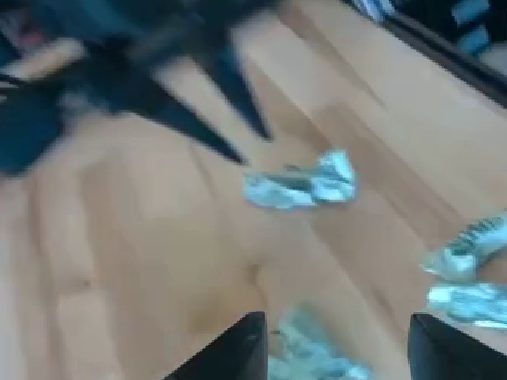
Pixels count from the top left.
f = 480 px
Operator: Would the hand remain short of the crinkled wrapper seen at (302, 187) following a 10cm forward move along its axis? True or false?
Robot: true
